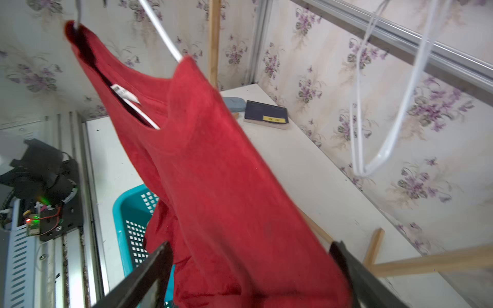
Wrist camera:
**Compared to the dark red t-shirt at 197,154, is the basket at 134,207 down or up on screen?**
down

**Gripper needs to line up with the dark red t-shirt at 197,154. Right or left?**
left

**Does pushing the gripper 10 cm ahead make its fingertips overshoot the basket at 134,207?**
No.

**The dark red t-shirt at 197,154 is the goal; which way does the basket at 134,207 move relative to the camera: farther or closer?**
closer

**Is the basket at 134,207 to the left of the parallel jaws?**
Yes.

